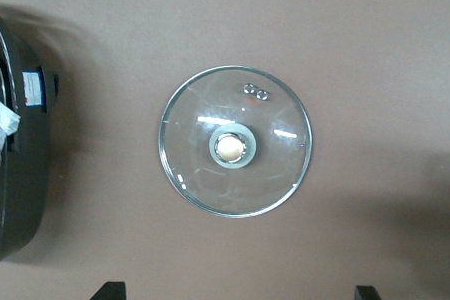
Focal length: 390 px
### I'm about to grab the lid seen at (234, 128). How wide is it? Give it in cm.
24.1 cm

